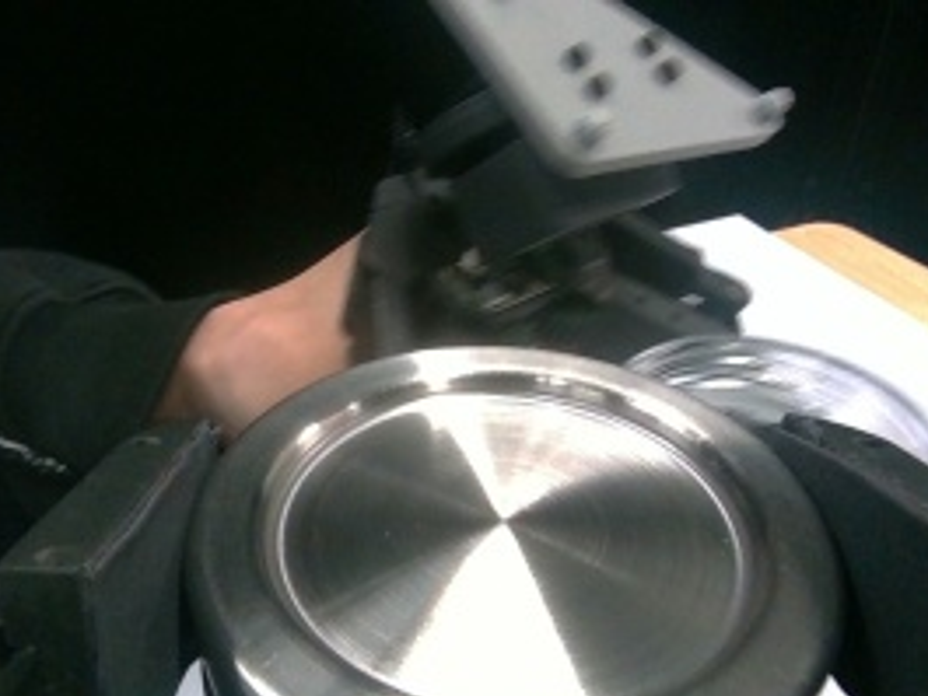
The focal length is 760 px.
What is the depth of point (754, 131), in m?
0.157
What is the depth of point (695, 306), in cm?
20.9
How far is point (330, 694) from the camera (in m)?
0.065
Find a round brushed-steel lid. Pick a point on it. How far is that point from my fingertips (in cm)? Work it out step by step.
Where the fingertips would meet: pixel (486, 463), depth ≈ 11.2 cm
Round brushed-steel lid: pixel (516, 589), depth ≈ 7.5 cm
Ahead = object depth − fingertip depth = 7.5 − 11.2 = -3.7 cm
Right of the fingertips ≈ 0.0 cm
Down from the fingertips ≈ 1.0 cm
Total distance = √(ahead² + right² + down²) = √((-3.7)² + 0.0² + 1.0²) = 3.8 cm
